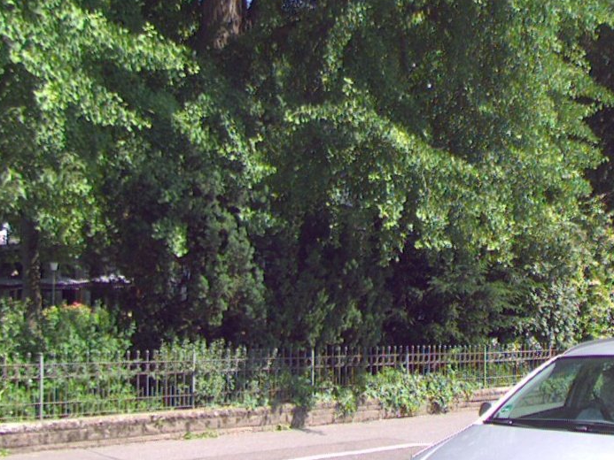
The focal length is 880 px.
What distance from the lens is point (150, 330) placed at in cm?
1192

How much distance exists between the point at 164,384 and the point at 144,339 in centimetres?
155

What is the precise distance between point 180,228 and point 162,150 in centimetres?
170

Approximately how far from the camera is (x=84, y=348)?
33.7ft

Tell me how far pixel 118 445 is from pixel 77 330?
173 centimetres

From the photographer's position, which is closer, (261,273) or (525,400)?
(525,400)

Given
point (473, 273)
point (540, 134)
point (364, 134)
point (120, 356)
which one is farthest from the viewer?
point (473, 273)

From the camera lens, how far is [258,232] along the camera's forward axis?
11.8 m

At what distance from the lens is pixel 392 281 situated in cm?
1586

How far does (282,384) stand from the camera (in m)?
11.6

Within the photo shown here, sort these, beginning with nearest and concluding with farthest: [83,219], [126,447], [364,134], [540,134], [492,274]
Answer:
1. [126,447]
2. [364,134]
3. [83,219]
4. [540,134]
5. [492,274]

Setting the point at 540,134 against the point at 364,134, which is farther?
the point at 540,134

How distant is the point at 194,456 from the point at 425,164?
442cm

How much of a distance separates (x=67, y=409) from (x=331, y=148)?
15.7 ft

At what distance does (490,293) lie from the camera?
592 inches

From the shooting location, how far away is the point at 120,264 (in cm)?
1160

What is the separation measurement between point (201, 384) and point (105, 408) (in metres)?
1.29

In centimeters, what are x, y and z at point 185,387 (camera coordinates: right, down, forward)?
(-148, 184, 1049)

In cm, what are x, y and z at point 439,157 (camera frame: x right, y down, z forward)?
(164, -85, 1116)

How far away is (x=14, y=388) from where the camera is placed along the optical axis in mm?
9738

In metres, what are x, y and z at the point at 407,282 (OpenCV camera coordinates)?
(1.82, 0.93, 16.10)

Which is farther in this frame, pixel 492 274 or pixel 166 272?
pixel 492 274

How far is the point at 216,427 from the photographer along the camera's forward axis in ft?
34.3
